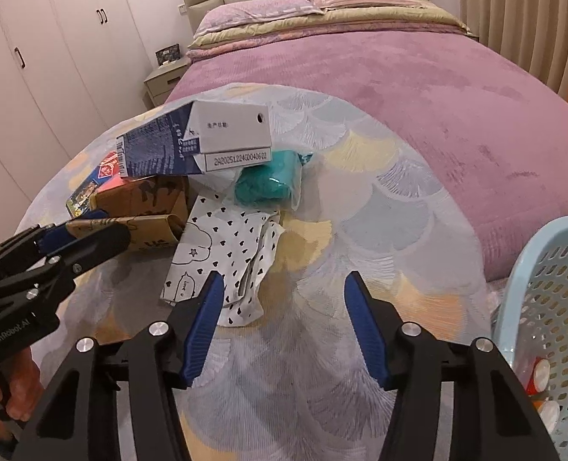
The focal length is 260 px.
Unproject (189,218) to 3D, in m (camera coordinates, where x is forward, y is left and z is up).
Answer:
(0.166, 0.062, 0.008)

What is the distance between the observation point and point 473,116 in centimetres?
48.6

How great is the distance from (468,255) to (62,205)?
0.41m

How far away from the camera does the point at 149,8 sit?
4.424 ft

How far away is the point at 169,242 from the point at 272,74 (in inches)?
33.04

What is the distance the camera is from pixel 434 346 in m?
0.07

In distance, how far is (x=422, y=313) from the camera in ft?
0.39

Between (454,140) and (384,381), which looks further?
(454,140)

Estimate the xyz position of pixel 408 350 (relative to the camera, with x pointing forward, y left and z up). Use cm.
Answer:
(7.2, -3.9, -3.9)

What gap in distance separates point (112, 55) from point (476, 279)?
208.6cm

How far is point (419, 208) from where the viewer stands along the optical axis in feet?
0.51

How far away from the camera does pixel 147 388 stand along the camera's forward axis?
51 mm

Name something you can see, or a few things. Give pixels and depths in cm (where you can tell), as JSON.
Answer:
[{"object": "heart-print wrapper", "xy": [222, 252], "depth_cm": 15.5}, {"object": "blue basket", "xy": [565, 321]}]

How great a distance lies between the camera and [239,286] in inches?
5.53

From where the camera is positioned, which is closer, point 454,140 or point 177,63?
point 454,140

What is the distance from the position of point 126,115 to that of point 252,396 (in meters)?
1.94

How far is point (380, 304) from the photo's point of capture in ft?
0.31

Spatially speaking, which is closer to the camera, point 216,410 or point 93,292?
point 216,410
